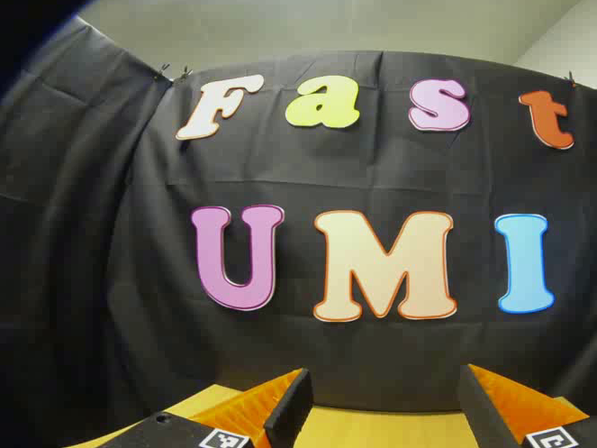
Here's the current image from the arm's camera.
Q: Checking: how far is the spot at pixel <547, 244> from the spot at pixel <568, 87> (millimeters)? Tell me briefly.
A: About 716 millimetres.
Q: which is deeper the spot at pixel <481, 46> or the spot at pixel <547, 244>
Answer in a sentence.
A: My answer is the spot at pixel <481, 46>.
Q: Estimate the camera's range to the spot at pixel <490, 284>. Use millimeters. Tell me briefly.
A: Maybe 553 millimetres.
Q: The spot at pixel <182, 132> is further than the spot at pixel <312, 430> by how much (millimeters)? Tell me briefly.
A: Roughly 388 millimetres farther from the camera.
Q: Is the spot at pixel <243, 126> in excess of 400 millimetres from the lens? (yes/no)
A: Yes
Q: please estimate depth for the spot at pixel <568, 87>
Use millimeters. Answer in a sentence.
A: That's 575 millimetres.
